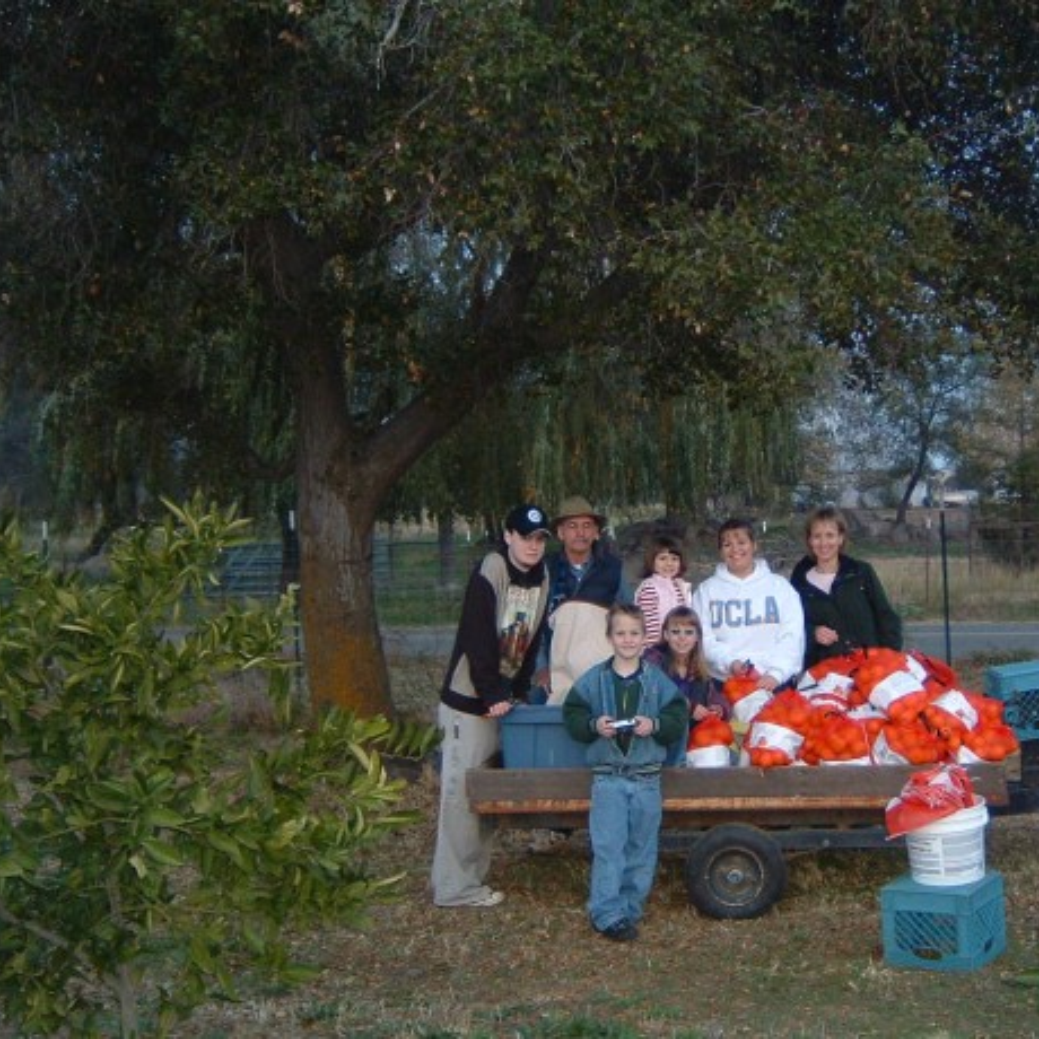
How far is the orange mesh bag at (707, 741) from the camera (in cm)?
822.7
